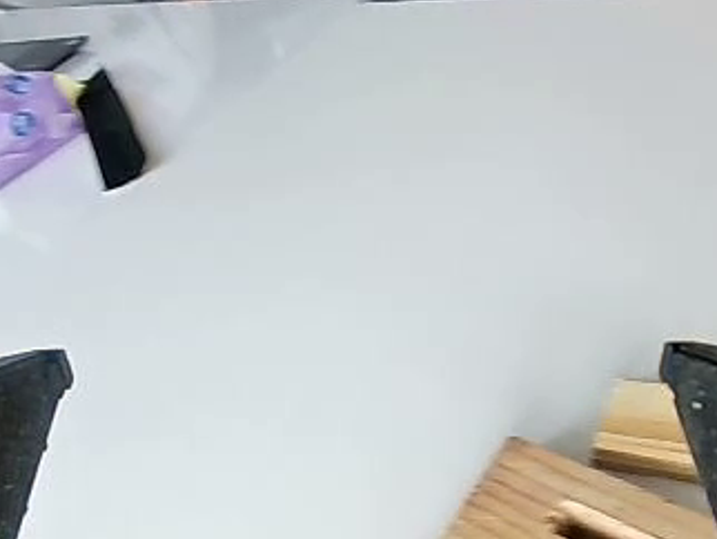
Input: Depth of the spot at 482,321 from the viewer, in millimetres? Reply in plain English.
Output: The spot at 482,321 sits 361 mm from the camera.
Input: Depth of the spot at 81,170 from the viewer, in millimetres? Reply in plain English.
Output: The spot at 81,170 sits 612 mm from the camera.
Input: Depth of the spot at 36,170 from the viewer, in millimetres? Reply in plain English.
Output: The spot at 36,170 sits 631 mm from the camera.
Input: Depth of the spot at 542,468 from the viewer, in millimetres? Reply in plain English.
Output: The spot at 542,468 sits 256 mm from the camera.
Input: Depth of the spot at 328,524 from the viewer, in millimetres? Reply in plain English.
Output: The spot at 328,524 sits 285 mm from the camera.
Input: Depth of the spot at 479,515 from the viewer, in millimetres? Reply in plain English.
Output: The spot at 479,515 sits 246 mm from the camera.
